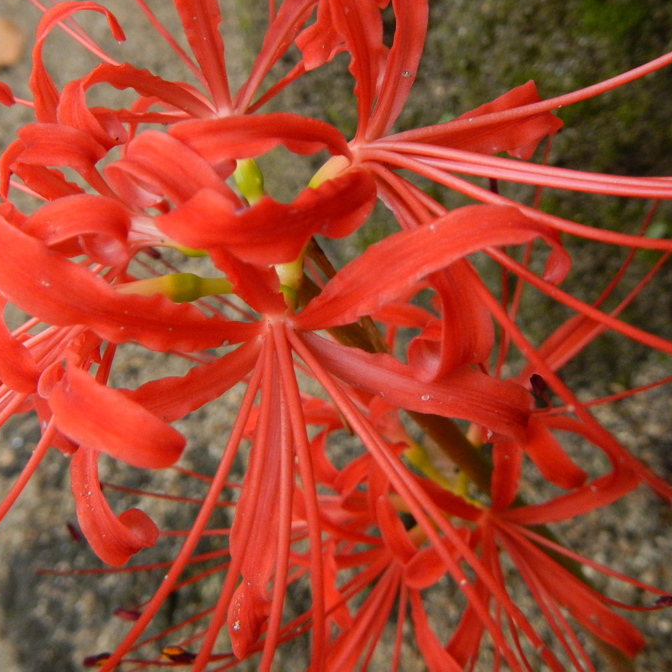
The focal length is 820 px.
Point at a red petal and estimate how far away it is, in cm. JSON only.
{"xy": [423, 260], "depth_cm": 8.6}
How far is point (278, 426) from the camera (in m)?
0.101
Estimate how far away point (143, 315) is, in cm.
9.0
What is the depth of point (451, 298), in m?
0.092
